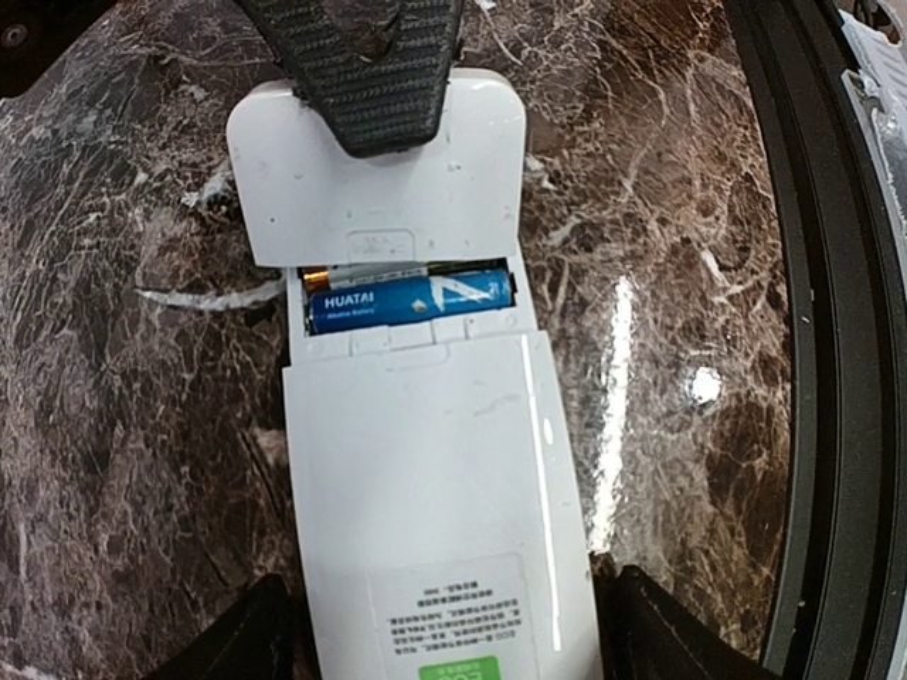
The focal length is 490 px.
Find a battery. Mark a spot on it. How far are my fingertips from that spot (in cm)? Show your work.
Where the fingertips would meet: at (452, 599), depth ≈ 9.2 cm
Battery: at (404, 301), depth ≈ 9.8 cm
Ahead = object depth - fingertip depth = 9.8 - 9.2 = 0.6 cm
Right of the fingertips ≈ -1.0 cm
Down from the fingertips ≈ -6.2 cm
Distance = √(ahead² + right² + down²) = √(0.6² + (-1.0)² + (-6.2)²) = 6.3 cm
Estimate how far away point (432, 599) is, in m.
0.080
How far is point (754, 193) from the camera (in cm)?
12.4
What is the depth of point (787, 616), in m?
0.090
